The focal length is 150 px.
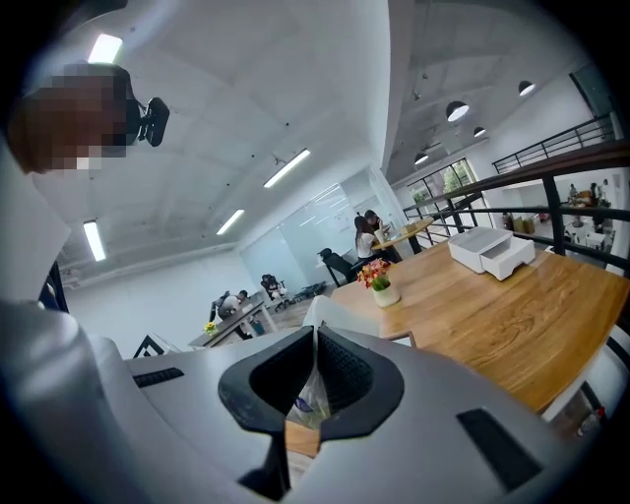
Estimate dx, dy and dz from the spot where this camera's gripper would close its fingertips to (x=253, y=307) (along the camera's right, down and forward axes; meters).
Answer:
(-1.021, 0.820, 2.133)

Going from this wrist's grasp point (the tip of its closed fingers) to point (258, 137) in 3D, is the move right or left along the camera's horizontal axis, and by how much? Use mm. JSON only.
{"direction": "left", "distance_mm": 1163}

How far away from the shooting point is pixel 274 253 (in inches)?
176.67

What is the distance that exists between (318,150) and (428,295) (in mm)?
4147

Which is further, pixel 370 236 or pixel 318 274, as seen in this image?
pixel 318 274

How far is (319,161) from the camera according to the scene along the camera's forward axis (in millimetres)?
3533

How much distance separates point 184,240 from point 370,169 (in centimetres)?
535.5

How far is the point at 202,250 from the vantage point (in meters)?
3.803

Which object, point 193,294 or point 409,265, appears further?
point 193,294

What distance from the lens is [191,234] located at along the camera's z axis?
3.630m

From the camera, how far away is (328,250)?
2.581 metres

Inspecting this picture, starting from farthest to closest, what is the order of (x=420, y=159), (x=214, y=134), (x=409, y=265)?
1. (x=420, y=159)
2. (x=214, y=134)
3. (x=409, y=265)

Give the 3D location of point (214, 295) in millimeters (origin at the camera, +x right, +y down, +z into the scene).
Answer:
(-3005, 1225, 3774)

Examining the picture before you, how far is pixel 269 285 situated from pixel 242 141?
371.8cm

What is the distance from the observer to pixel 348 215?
356.2cm

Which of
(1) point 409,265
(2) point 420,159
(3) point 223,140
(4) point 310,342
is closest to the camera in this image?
(4) point 310,342

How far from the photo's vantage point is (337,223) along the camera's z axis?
3689 mm

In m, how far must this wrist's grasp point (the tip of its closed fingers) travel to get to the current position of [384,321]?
0.497

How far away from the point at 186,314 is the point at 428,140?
892.5cm

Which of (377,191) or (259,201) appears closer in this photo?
(377,191)

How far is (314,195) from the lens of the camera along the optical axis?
3753 mm

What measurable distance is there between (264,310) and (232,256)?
11.033 feet

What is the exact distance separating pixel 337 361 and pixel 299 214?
4.108 meters

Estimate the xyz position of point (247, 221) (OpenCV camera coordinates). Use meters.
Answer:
(-2.296, -1.069, 4.626)

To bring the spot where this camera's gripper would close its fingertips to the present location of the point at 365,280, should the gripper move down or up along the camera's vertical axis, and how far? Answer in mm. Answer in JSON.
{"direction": "down", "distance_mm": 48}

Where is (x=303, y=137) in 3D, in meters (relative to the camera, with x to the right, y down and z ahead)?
(-0.297, -2.681, 2.889)

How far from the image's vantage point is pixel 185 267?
11.214ft
